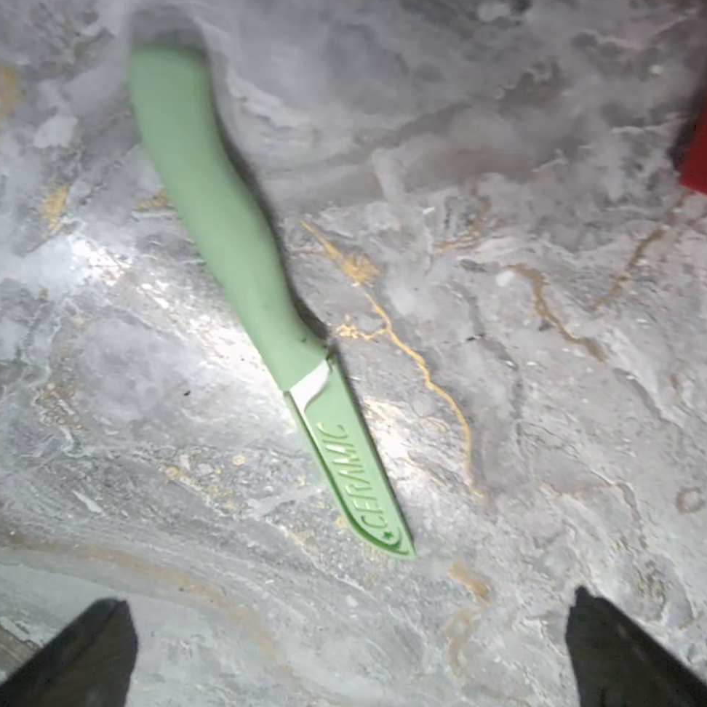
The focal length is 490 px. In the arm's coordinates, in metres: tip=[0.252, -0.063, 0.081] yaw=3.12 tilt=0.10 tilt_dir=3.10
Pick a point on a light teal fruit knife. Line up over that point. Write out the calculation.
Light teal fruit knife: pixel (172, 92)
Going straight down, the gripper lands at: (333, 419)
Gap right in the picture ~ -0.036 m
Gap up in the picture ~ 0.087 m
Picture right, in the arm's axes = (cos(yaw), sin(yaw)) = (cos(3.12), sin(3.12)) = (-1.000, 0.022)
Picture up, in the arm's axes = (-sin(yaw), cos(yaw)) = (-0.022, -1.000)
Move = gap right * picture right + gap up * picture up = -0.036 * (-1.000, 0.022) + 0.087 * (-0.022, -1.000) = (0.034, -0.088) m
Goal = tip + move = (0.252, -0.063) + (0.034, -0.088) = (0.286, -0.151) m
Distance to move = sqrt(0.034**2 + (-0.088)**2) = 0.094 m
Lined up already (within 0.02 m)? 0.094 >= 0.02, so no
